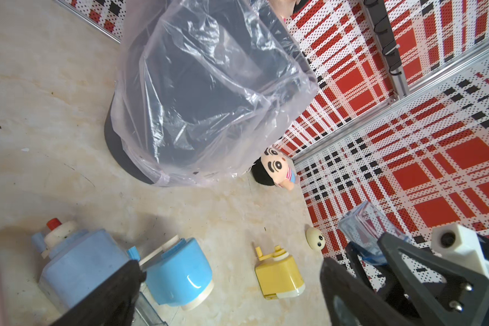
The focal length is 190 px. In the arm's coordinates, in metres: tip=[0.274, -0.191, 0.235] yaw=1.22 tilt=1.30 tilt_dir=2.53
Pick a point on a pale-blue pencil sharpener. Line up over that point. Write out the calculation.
Pale-blue pencil sharpener: at (82, 266)
Spot straight below the gripper: (100, 309)
Offset right in the picture ~ -0.045 m
Offset up in the picture ~ 0.020 m
Picture right, in the arm's axes = (cos(yaw), sin(yaw)) = (cos(1.22), sin(1.22)) = (0.344, 0.939)
Picture up, in the arm's axes = (-sin(yaw), cos(yaw)) = (-0.939, 0.344)
Move = offset right * picture right + offset up * picture up = -0.045 * (0.344, 0.939) + 0.020 * (-0.939, 0.344) = (-0.034, -0.035) m
Target = tip + move = (0.274, -0.191) + (-0.034, -0.035) = (0.240, -0.226) m
Distance to move = sqrt((-0.034)**2 + (-0.035)**2) = 0.049 m
Lined up before the move (within 0.02 m)? 0.049 >= 0.02, so no
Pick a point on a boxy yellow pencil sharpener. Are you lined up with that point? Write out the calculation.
Boxy yellow pencil sharpener: at (278, 276)
Spot straight below the gripper: (100, 309)
Offset right in the picture ~ 0.285 m
Offset up in the picture ~ 0.063 m
Picture right, in the arm's axes = (cos(yaw), sin(yaw)) = (cos(1.22), sin(1.22)) = (0.344, 0.939)
Picture up, in the arm's axes = (-sin(yaw), cos(yaw)) = (-0.939, 0.344)
Move = offset right * picture right + offset up * picture up = 0.285 * (0.344, 0.939) + 0.063 * (-0.939, 0.344) = (0.039, 0.289) m
Target = tip + move = (0.274, -0.191) + (0.039, 0.289) = (0.313, 0.098) m
Distance to move = sqrt(0.039**2 + 0.289**2) = 0.292 m
Lined up (within 0.02 m)? 0.292 >= 0.02, so no
